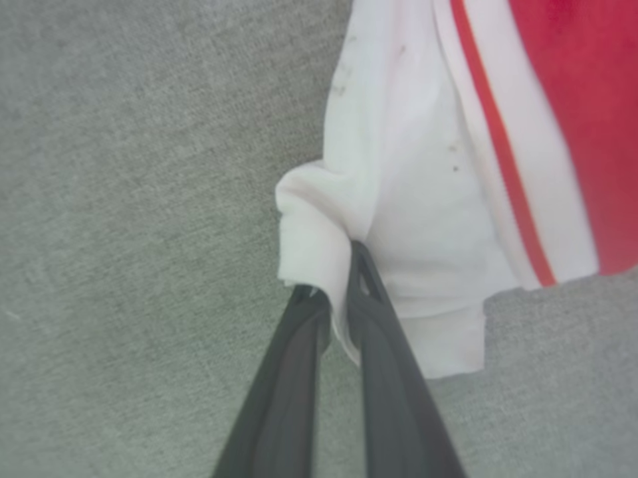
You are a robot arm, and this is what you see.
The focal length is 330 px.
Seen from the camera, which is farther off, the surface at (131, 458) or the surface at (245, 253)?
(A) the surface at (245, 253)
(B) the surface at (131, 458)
B

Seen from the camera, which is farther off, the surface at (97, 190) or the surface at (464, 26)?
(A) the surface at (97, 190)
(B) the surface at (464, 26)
A

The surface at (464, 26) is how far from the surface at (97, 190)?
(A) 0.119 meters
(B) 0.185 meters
A

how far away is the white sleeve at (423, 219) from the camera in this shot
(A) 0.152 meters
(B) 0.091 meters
B

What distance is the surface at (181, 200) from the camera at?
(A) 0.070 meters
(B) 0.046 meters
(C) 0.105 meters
C

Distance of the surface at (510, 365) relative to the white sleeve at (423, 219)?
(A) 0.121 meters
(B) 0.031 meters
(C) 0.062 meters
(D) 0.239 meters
C

